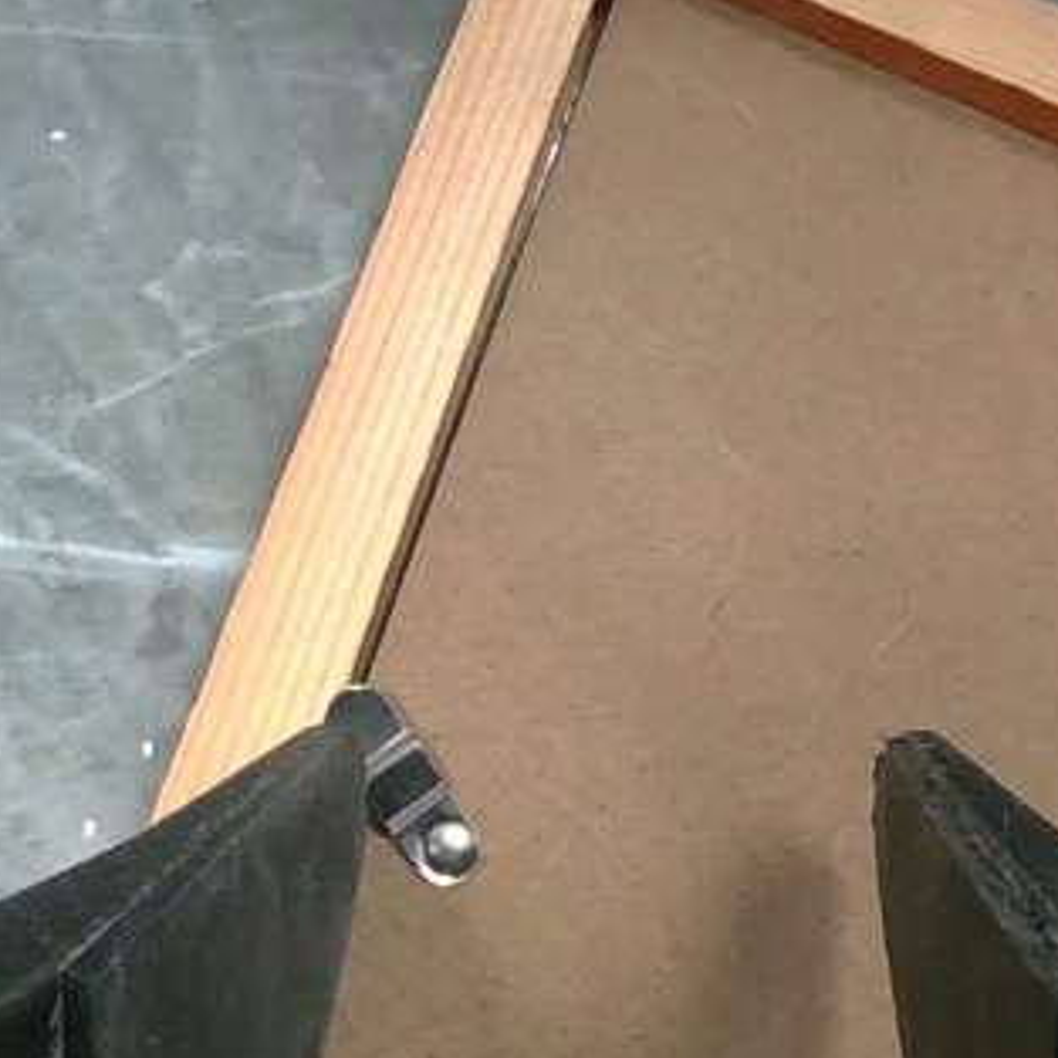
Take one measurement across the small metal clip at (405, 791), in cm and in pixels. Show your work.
True size: about 2.4 cm
Endpoints: (350, 687), (454, 884)
Size in the image = sqrt((454 - 350)^2 + (884 - 687)^2) = 223 px
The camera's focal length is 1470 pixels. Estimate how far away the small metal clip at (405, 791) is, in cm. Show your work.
Distance = focal length * true size / size in the image = 1470 * 2.4 / 223 = 15.8 cm
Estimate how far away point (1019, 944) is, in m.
0.089
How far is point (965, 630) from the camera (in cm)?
17.8
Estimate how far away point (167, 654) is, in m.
0.168
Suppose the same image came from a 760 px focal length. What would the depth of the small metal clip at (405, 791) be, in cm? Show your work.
Distance = focal length * true size / size in the image = 760 * 2.4 / 223 = 8.2 cm
